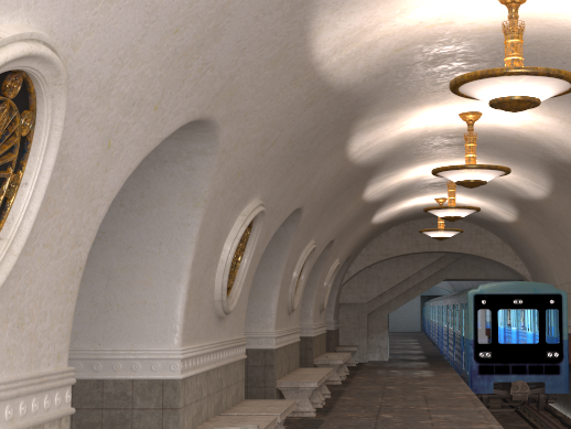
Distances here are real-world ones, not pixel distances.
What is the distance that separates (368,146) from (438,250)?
14.2m

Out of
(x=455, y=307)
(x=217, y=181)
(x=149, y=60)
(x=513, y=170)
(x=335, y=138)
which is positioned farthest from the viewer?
(x=455, y=307)

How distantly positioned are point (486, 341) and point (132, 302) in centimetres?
1384

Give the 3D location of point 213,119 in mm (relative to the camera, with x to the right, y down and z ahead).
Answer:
(-499, -662, 6903)

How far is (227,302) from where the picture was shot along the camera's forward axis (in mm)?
9835

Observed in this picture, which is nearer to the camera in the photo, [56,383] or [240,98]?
[56,383]

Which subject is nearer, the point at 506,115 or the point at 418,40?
the point at 418,40

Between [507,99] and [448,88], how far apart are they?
3547 mm

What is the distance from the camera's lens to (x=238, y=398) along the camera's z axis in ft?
36.1

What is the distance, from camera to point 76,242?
538cm

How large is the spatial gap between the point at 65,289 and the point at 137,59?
51.1 inches

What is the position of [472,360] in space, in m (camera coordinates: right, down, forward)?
(4.02, 3.14, 20.81)

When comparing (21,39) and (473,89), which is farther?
(473,89)

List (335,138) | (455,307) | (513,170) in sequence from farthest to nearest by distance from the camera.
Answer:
(455,307) > (513,170) > (335,138)

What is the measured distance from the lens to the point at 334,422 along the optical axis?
522 inches

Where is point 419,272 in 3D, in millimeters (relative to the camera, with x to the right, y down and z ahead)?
(3866, 1688, 28012)

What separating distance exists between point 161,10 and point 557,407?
21.2m

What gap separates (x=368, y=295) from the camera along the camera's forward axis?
27.4m

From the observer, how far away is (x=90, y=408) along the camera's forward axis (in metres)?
8.25

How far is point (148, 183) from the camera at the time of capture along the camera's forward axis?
786 cm

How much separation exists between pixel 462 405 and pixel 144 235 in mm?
8758

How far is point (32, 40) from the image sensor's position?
3.88 m

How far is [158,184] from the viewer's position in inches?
310
